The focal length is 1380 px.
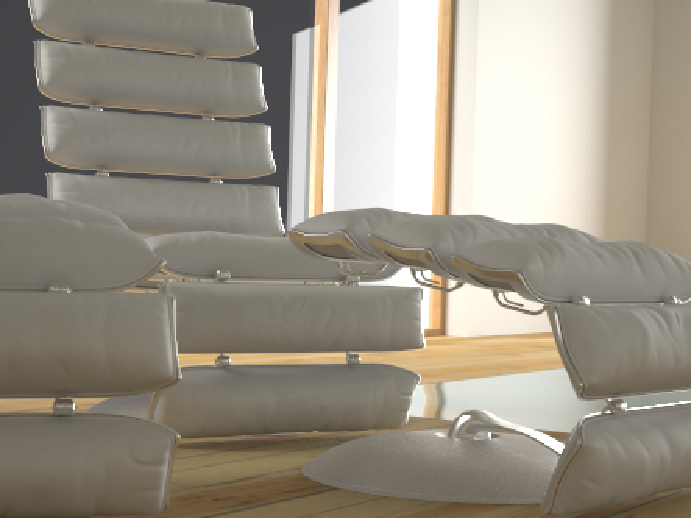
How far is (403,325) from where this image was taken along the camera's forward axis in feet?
8.80

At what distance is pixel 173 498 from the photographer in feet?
6.55

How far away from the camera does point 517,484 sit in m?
2.06

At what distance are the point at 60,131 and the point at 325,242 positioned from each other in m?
1.10

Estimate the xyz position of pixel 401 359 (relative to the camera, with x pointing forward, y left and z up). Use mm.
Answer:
(4854, -198, -354)

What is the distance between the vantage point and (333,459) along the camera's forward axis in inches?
87.7

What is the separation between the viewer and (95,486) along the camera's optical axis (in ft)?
5.64

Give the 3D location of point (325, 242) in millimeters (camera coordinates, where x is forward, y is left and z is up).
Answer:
(2148, 31, 25)

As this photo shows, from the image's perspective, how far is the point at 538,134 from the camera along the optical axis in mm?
6932

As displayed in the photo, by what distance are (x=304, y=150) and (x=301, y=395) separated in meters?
3.03

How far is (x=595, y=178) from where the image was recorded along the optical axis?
24.6 feet

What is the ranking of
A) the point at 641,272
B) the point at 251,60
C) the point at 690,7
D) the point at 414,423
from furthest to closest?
the point at 690,7 > the point at 251,60 > the point at 414,423 > the point at 641,272

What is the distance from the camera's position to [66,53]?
3100 mm

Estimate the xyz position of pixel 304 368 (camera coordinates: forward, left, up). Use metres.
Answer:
(2.65, 0.08, -0.21)

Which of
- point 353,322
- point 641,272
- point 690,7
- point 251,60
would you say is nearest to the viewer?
point 641,272

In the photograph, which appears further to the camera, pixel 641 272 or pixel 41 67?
pixel 41 67

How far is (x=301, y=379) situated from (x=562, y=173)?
476 centimetres

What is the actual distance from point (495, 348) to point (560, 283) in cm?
366

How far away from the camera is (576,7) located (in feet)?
23.8

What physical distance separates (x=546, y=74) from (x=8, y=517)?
5605 millimetres

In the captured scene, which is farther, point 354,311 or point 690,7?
point 690,7

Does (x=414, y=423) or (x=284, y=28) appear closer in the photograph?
(x=414, y=423)

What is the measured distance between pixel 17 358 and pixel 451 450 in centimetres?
77
